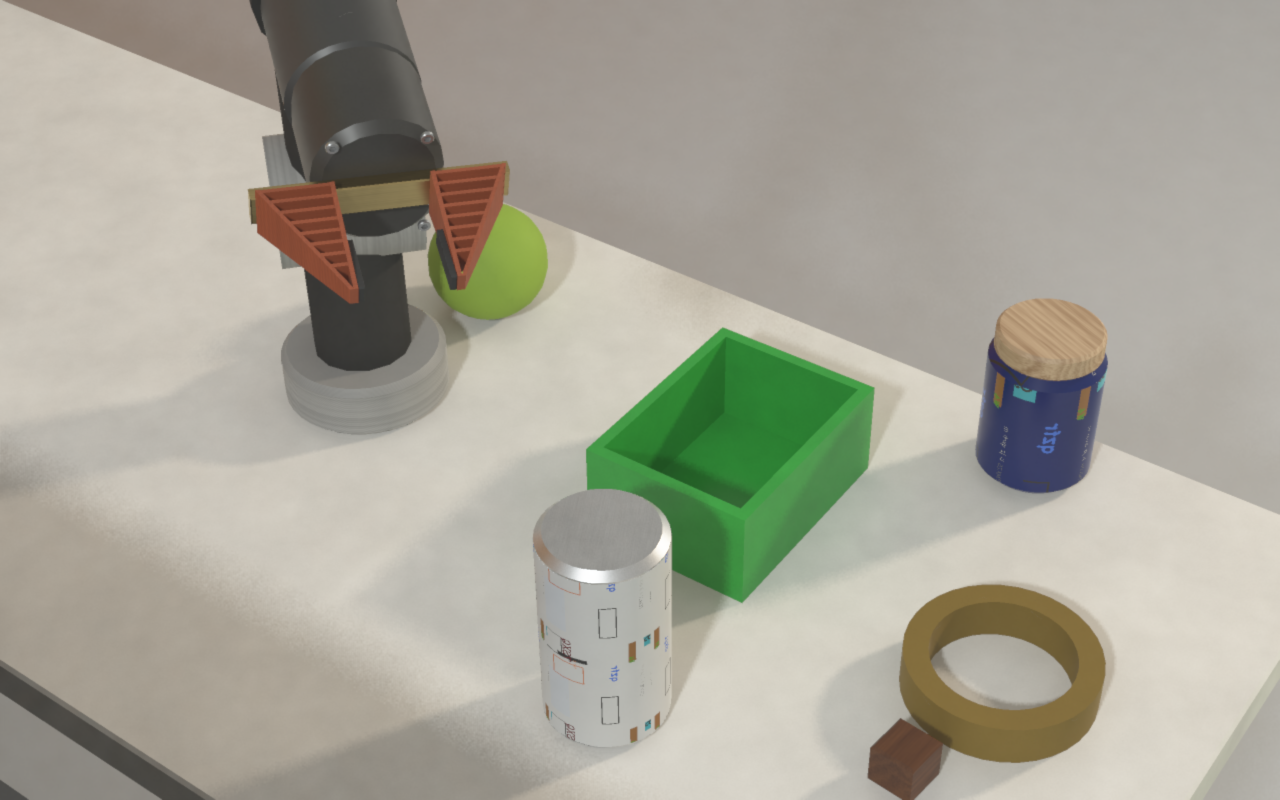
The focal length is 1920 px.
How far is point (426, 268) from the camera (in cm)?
129.9
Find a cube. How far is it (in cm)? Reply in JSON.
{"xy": [904, 760], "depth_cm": 92.2}
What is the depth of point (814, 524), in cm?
109.1
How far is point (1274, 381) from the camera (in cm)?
260.9
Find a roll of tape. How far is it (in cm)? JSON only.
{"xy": [994, 724], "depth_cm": 94.1}
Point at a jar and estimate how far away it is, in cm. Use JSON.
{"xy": [1042, 395], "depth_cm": 106.0}
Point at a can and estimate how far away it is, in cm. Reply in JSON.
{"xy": [604, 616], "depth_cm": 90.1}
